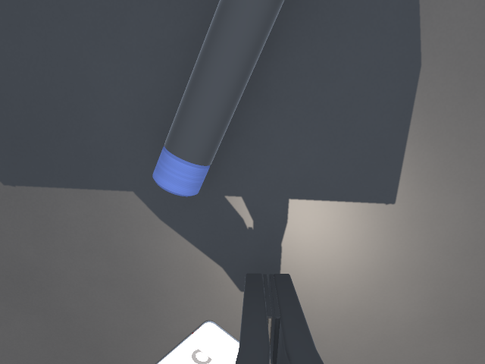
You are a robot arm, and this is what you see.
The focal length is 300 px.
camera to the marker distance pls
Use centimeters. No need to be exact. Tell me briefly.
Roughly 8 cm from the viewpoint.

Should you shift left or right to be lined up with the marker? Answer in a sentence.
Pretty sure it's left.

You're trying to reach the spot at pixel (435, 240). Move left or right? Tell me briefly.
Going by the photo, right.

